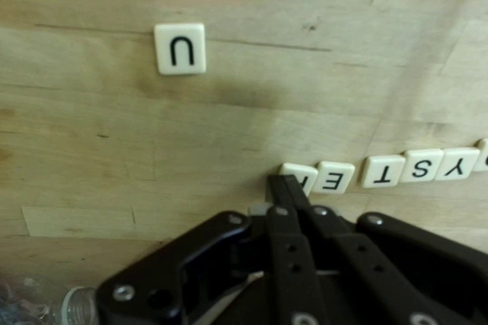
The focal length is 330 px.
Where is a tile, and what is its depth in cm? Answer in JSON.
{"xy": [180, 37], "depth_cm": 12.6}
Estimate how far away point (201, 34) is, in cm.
12.6
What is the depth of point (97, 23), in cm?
12.4
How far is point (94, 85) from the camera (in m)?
0.139
